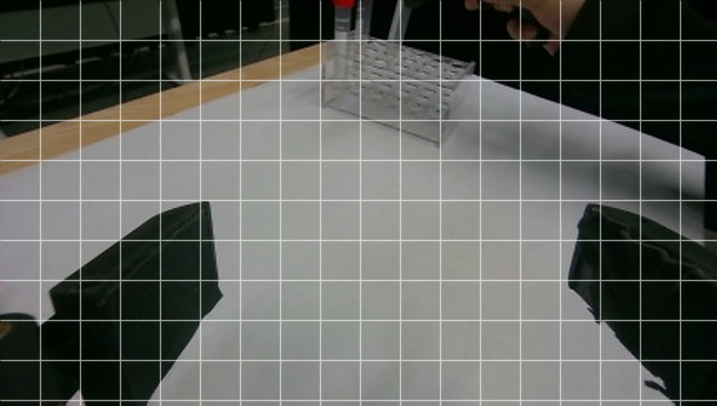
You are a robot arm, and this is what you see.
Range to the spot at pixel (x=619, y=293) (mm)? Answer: I'd say 74 mm.
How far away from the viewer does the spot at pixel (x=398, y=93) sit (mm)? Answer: I'd say 399 mm.
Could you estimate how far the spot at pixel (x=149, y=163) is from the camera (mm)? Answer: Roughly 336 mm.
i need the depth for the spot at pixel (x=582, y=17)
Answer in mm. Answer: 307 mm.
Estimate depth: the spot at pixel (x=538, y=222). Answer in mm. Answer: Depth: 328 mm.
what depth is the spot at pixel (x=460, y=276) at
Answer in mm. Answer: The camera is 274 mm from the spot at pixel (x=460, y=276).
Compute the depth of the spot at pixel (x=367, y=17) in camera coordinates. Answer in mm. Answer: It's roughly 426 mm from the lens.
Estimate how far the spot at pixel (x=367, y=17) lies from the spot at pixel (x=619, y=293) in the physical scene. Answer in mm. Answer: ~425 mm
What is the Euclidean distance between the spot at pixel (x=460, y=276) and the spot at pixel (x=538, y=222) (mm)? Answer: roughly 108 mm
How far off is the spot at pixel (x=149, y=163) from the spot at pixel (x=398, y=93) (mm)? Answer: roughly 257 mm
